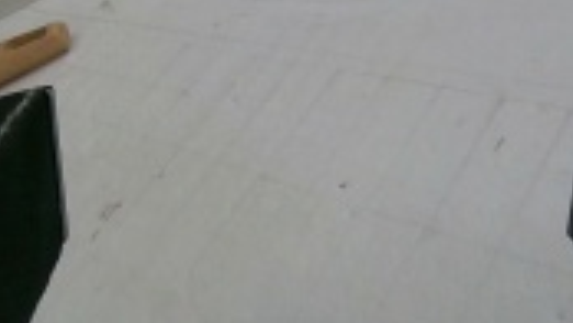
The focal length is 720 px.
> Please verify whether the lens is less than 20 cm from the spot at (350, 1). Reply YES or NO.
NO
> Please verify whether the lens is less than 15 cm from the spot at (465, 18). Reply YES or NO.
NO
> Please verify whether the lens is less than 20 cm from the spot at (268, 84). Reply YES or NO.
NO
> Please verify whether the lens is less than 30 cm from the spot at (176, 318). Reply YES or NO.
YES
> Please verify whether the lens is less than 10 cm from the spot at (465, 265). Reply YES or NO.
NO
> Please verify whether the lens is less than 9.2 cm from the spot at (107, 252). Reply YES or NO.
NO
